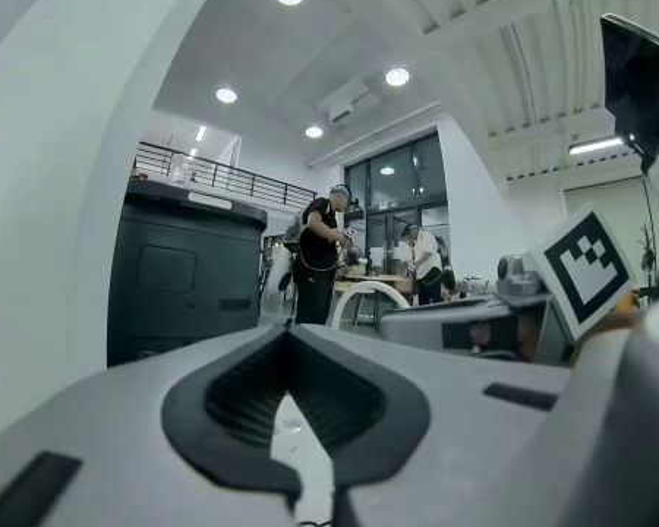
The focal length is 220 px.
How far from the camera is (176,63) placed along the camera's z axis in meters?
2.884

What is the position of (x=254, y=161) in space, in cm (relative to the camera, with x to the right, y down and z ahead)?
(-226.9, -311.1, 599.4)

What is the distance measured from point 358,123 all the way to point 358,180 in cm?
172.0

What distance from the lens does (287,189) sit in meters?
6.810

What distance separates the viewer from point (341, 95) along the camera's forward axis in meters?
4.557

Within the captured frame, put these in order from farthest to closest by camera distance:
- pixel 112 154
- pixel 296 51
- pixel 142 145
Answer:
pixel 142 145 → pixel 296 51 → pixel 112 154

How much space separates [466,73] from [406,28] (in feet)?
2.940

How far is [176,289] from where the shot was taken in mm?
523

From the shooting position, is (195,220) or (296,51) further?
(296,51)

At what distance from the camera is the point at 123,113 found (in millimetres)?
159

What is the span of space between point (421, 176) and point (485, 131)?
3.203 metres

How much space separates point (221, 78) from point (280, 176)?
3452mm

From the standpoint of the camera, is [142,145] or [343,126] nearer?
[142,145]

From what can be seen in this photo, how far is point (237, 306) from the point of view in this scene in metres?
0.677

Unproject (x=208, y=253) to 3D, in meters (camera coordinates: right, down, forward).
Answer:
(-0.353, -0.019, 0.590)

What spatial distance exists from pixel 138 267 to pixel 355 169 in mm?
6958

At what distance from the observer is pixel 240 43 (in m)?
2.864

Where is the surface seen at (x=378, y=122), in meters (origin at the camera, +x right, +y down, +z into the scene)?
(1.482, -3.760, 5.273)

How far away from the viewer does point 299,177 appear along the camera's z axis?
23.174 ft

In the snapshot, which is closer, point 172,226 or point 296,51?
point 172,226

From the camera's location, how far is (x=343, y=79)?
13.668 feet

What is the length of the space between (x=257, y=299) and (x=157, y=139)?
645.6 centimetres

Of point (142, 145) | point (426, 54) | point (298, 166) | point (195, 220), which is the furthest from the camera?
point (298, 166)
